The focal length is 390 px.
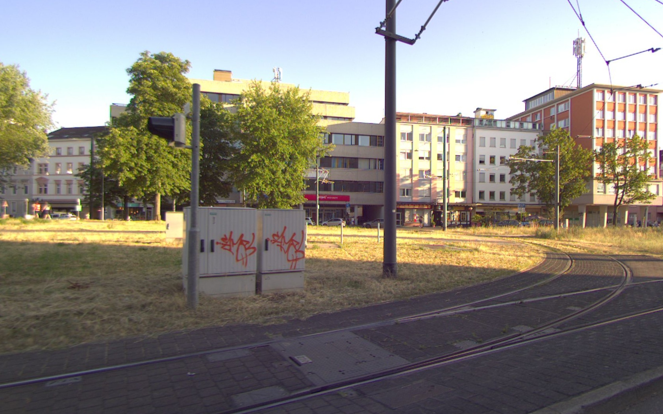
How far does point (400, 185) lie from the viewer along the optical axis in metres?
63.1

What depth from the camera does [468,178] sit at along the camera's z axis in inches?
2555

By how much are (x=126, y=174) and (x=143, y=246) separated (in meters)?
29.5

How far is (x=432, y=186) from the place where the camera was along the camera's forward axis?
209ft

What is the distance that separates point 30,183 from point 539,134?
307 feet

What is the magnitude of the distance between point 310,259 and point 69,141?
3348 inches

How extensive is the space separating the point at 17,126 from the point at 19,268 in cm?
5401

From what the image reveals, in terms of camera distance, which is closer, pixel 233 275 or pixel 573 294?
pixel 233 275

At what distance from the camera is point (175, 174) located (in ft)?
121

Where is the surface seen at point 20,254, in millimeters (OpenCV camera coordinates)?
(-7110, 1045, 9149)

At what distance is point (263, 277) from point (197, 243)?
1282mm

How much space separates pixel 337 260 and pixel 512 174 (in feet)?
191

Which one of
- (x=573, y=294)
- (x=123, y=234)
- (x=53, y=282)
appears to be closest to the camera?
(x=53, y=282)

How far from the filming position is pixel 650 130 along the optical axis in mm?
63950

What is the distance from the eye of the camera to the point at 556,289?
7812 mm

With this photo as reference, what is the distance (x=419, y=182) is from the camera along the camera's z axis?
63.5m

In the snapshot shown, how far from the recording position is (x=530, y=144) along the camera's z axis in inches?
2228

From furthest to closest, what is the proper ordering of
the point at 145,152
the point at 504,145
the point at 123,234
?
the point at 504,145 → the point at 145,152 → the point at 123,234

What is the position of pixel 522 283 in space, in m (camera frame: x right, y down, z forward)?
(4.29, 1.64, 8.51)

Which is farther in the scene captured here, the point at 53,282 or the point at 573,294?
the point at 573,294

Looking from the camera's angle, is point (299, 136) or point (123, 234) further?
point (299, 136)

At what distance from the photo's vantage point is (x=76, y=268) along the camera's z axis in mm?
7977

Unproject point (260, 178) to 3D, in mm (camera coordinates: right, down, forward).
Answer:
(-7402, -2895, 41183)
